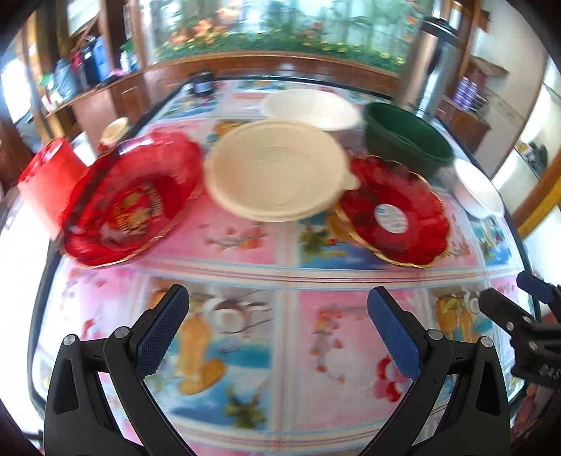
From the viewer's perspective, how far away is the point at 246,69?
3.117 ft

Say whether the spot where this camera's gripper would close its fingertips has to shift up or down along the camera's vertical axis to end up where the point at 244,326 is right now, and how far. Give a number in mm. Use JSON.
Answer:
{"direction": "down", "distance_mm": 45}

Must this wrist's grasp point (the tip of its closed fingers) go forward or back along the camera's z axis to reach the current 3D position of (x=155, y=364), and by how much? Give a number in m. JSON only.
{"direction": "back", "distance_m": 0.067}

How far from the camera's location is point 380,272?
198 millimetres

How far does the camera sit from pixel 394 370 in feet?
0.461

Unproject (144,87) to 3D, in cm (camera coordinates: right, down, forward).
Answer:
(-83.2, -88.7, 94.1)

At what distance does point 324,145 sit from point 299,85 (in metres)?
0.367

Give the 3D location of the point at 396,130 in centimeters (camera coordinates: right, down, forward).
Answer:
(23.0, -19.3, 34.5)

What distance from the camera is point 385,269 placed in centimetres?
19.9

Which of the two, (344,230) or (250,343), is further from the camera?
(344,230)

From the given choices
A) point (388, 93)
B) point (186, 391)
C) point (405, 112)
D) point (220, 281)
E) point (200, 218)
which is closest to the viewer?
point (186, 391)

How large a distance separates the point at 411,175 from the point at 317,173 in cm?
13.8

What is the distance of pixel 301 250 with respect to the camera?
20.8 centimetres

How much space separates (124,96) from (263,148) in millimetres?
1333

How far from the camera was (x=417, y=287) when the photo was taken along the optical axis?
0.188 meters

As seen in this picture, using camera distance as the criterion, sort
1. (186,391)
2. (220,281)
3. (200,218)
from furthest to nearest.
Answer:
(200,218), (220,281), (186,391)

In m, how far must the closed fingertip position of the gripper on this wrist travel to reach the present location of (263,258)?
0.072

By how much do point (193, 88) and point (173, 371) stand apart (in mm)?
536

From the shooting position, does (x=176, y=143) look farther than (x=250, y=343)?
Yes

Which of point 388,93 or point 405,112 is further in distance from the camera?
point 388,93

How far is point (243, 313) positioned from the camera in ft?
0.558

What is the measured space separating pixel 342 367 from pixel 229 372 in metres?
0.091

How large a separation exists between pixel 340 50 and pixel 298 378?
1.359 metres

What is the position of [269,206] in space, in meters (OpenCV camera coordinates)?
(-0.009, -0.024, 0.231)

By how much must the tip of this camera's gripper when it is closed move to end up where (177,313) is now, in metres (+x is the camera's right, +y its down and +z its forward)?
(-0.049, 0.007, -0.038)

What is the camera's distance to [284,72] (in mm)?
973

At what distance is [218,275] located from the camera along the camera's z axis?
7.40 inches
